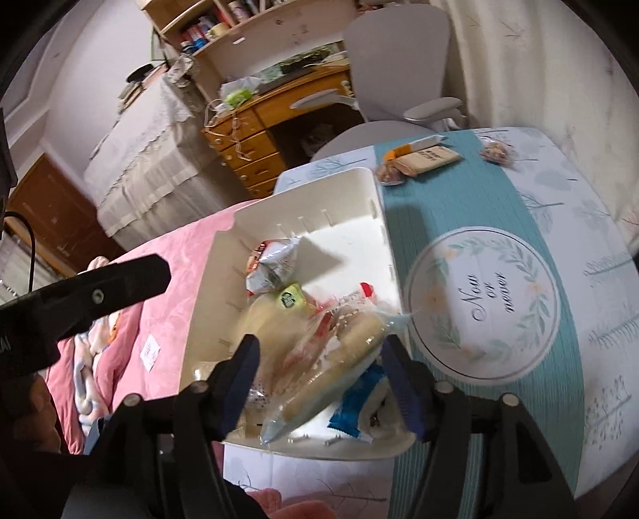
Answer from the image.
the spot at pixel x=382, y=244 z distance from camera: 0.326 m
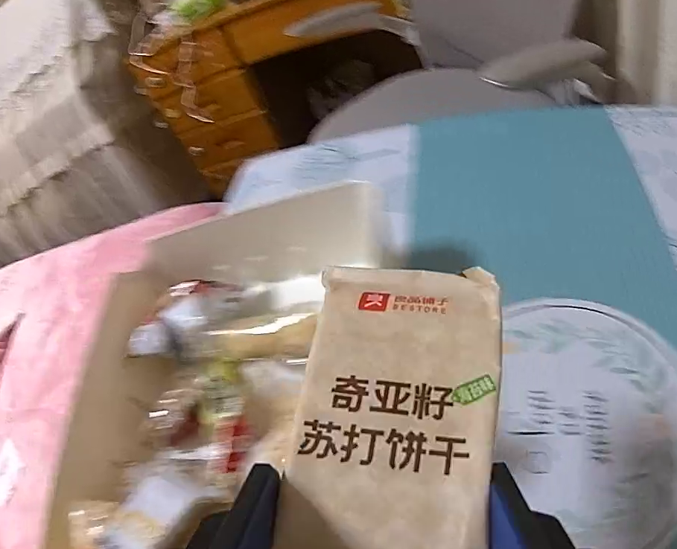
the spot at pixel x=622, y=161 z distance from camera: 0.385 m
